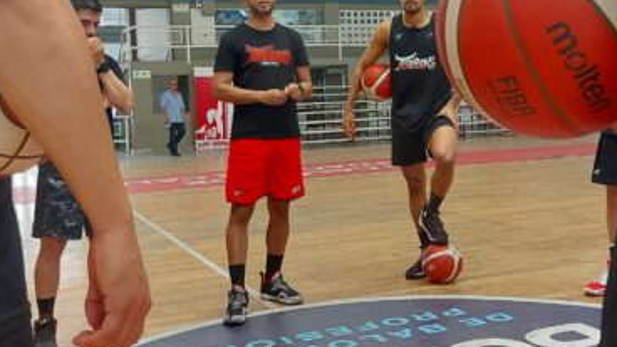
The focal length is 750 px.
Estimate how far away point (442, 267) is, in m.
4.414
